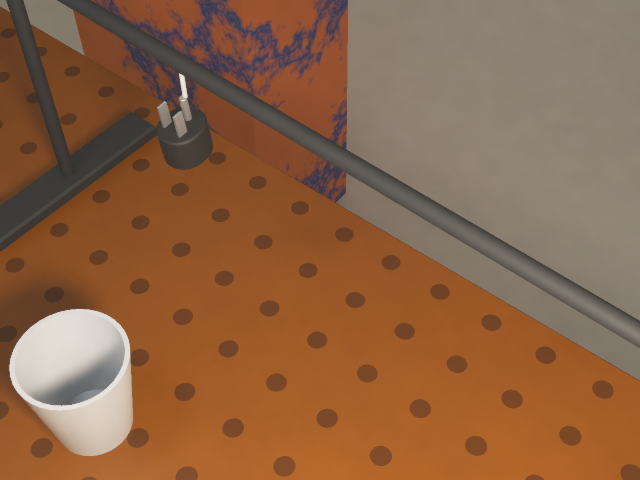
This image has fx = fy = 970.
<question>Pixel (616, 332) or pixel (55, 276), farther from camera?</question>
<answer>pixel (55, 276)</answer>
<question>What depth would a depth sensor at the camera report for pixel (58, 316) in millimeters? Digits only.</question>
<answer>589</answer>
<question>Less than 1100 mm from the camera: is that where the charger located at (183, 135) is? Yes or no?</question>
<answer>Yes</answer>
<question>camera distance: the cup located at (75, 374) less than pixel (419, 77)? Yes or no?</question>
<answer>Yes</answer>
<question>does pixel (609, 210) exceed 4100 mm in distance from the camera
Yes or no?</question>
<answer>No</answer>
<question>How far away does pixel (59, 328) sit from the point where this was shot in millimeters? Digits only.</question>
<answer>596</answer>
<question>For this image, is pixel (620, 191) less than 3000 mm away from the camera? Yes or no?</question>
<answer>Yes</answer>
